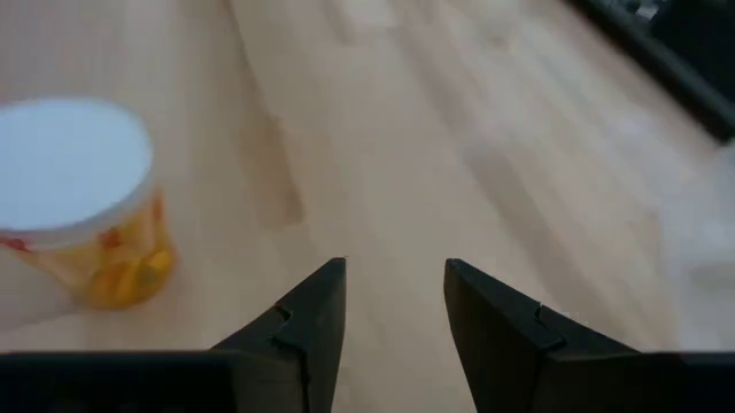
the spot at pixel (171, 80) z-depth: 20.8 cm
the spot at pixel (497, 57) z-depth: 31.5 cm
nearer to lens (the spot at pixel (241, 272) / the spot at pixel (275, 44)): The spot at pixel (241, 272)
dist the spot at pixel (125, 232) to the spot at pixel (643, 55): 47.6 cm
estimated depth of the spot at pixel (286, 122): 21.1 cm
